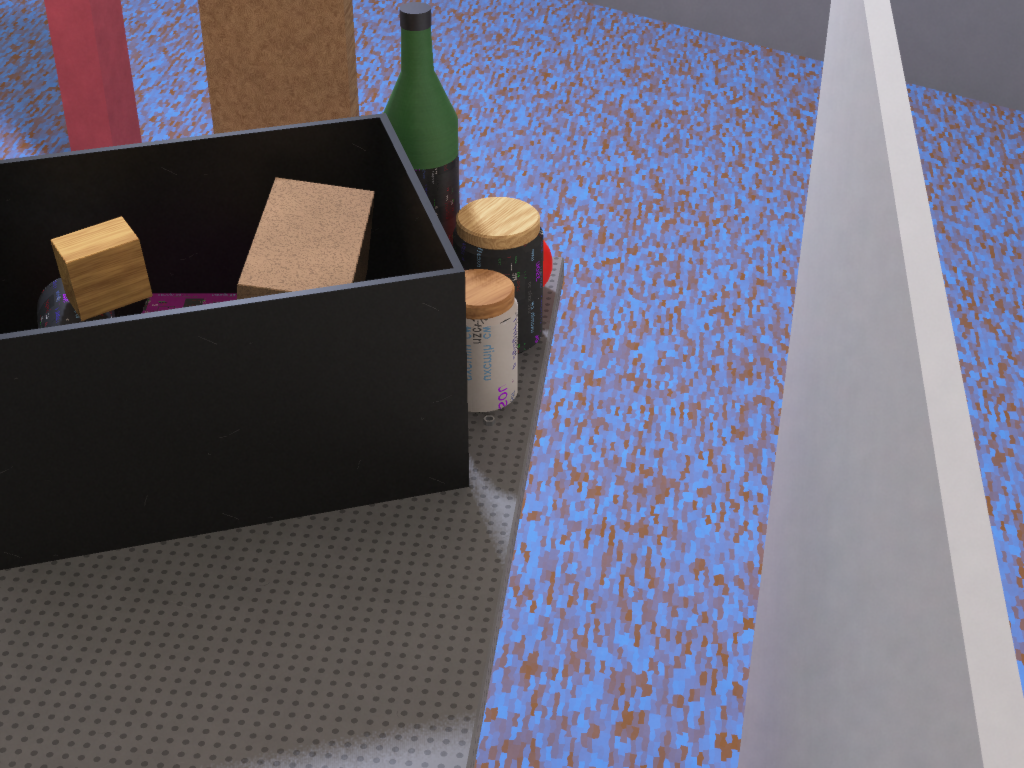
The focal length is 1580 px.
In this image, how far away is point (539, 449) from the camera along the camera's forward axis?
2937mm

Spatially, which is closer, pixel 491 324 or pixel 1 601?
pixel 1 601

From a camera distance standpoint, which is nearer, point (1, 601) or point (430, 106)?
point (1, 601)

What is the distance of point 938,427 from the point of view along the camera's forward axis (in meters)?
0.773

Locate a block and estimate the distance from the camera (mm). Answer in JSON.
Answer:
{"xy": [102, 268], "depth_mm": 1307}

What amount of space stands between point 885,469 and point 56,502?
2.247ft

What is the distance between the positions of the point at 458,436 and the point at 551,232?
2285mm

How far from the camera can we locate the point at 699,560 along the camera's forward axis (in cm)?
268.5

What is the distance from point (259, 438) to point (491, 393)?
0.821ft

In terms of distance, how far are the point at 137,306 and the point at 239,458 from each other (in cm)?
29.9

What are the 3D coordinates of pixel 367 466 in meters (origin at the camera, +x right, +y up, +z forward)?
(-0.123, -0.070, 1.341)

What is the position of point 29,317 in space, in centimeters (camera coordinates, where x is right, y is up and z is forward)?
(-45.9, 6.3, 150.2)

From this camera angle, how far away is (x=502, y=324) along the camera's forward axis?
1.418 metres

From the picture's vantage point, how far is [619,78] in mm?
4280

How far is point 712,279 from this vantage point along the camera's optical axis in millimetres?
3430

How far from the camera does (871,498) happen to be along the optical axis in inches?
38.26

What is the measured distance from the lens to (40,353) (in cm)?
119.4
